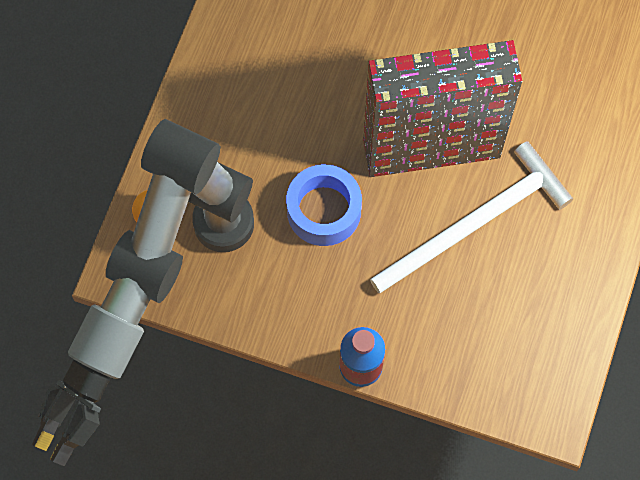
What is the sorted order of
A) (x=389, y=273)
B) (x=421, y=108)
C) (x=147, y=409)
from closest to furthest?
(x=421, y=108) < (x=389, y=273) < (x=147, y=409)

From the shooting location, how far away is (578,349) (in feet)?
7.420

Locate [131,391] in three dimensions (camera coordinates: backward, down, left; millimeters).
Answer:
(-3149, 303, 377)

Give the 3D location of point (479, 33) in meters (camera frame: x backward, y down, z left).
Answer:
(-2.428, -0.318, -0.246)

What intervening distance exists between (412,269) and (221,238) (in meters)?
0.280

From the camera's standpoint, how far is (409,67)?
210.8cm

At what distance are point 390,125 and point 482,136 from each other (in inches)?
6.47

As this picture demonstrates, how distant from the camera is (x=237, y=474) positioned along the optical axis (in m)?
3.094

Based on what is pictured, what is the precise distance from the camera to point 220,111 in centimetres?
238.4

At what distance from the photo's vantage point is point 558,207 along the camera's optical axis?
7.604 feet

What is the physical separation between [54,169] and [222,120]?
1.014 meters

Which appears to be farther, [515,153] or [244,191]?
[515,153]

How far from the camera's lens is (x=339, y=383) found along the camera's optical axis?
7.364 ft

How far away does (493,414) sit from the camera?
2230 millimetres

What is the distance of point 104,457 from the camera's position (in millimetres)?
3105

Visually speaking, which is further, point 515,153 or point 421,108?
point 515,153

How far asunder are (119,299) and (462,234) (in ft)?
1.893
